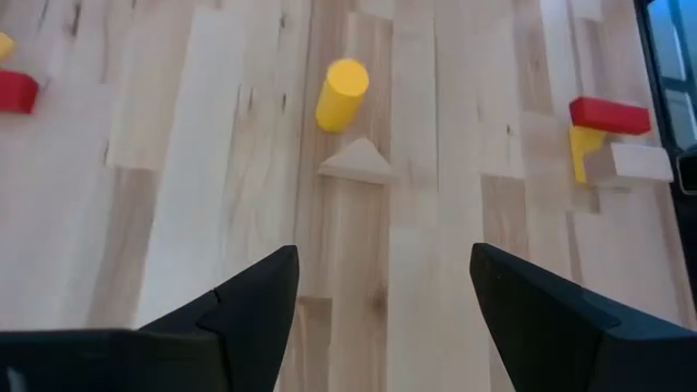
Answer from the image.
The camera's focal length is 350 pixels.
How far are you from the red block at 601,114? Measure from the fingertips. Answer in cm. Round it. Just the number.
32
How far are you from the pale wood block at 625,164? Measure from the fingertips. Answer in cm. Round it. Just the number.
29
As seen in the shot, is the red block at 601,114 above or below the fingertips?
above
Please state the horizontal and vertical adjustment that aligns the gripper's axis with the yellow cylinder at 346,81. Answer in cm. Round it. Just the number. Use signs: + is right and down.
(-1, -5)
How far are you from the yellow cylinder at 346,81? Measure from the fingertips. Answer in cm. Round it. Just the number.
17
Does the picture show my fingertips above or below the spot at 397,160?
below
